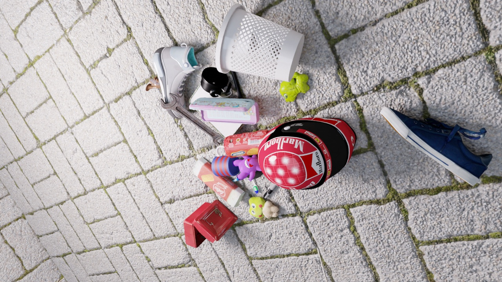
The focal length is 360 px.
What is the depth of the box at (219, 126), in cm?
123.7
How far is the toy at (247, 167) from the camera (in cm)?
121.2
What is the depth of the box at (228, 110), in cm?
114.8
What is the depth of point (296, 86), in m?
1.060
